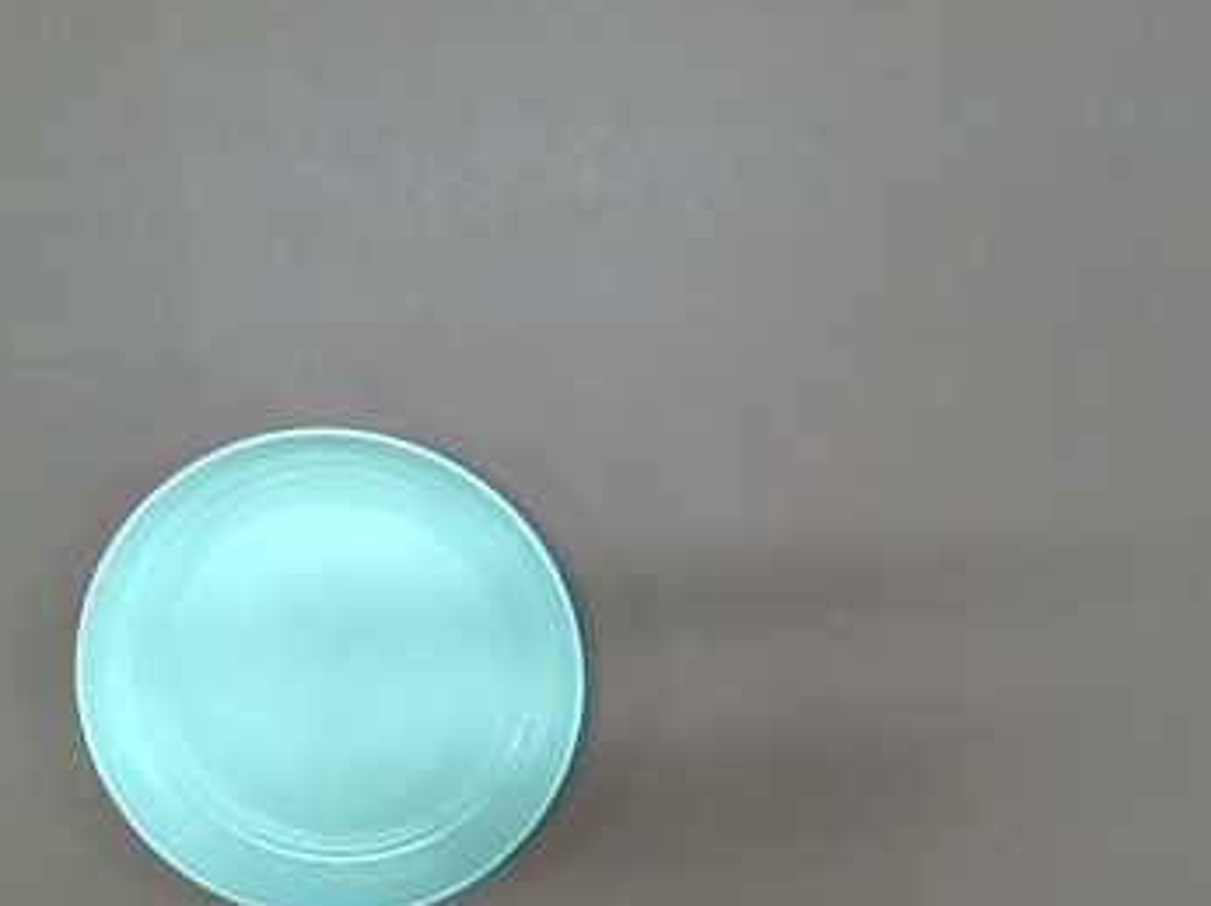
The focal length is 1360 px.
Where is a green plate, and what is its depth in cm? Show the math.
Pixel: (330, 673)
Edges: (75, 675), (586, 675)
Size in pixels = 586 - 75 = 511 px
Real size ≈ 20.0 cm
Depth = focal length × real size / size in pixels = 1360 × 20.0 / 511 = 53.2 cm
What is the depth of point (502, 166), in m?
0.522
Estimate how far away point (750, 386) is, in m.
0.537
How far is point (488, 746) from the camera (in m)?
0.556
